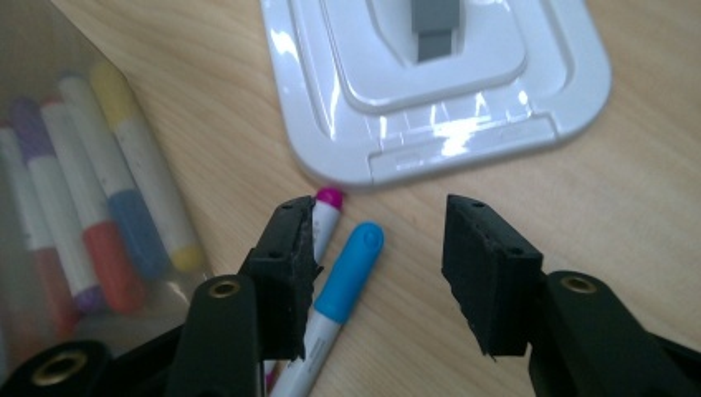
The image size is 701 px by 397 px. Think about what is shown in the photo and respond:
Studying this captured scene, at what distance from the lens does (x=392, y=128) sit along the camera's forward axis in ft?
0.614

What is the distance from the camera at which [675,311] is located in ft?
0.523

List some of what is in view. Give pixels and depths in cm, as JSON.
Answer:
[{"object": "white lid", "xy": [430, 91], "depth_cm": 18.8}, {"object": "pink marker", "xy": [328, 205], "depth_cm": 17.5}, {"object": "blue marker", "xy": [344, 290], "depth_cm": 16.3}]

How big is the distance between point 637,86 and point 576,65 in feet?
0.121

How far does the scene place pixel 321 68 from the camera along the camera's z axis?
0.199 metres

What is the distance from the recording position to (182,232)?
177mm

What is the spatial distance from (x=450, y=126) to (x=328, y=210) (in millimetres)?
76

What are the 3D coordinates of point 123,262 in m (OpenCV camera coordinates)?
(-0.109, 0.031, 0.172)

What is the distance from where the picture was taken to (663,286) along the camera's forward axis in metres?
0.162

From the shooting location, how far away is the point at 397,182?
0.600 ft

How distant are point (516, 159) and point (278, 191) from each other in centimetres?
12.6

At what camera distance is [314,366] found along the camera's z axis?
158mm

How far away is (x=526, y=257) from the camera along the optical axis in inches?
2.79

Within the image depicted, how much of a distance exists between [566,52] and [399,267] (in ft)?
0.463

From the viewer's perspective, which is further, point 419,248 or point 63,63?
point 63,63

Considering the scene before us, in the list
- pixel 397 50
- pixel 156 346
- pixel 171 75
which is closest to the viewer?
pixel 156 346

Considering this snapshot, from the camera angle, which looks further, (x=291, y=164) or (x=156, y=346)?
(x=291, y=164)

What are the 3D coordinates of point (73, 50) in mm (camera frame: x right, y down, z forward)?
(-166, -89, 214)
